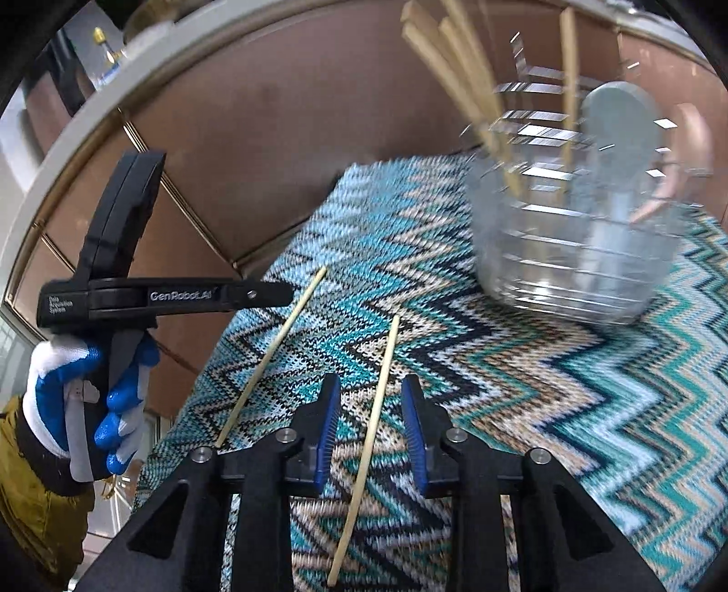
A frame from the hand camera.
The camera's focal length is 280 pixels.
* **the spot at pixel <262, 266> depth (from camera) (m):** 0.451
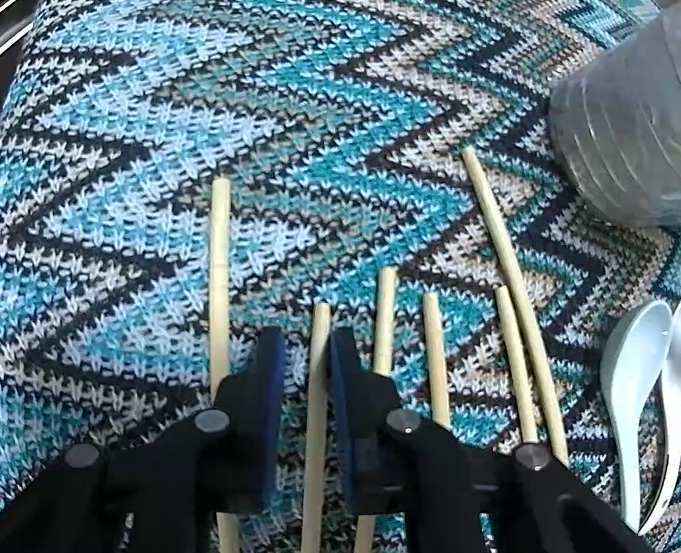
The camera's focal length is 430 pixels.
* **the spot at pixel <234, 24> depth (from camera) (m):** 0.137
